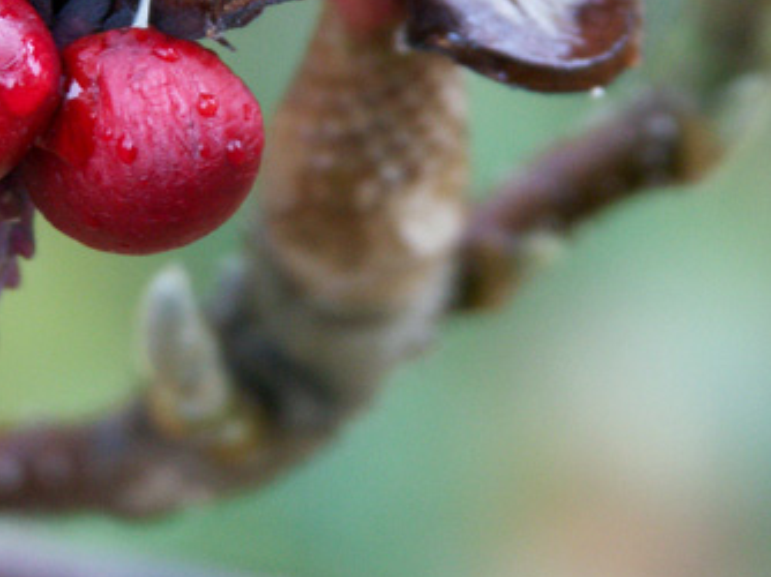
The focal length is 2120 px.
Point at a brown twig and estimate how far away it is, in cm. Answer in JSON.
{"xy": [578, 190], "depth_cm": 10.0}
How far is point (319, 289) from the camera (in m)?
0.093
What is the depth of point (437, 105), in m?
0.085
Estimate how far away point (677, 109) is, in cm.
9.6
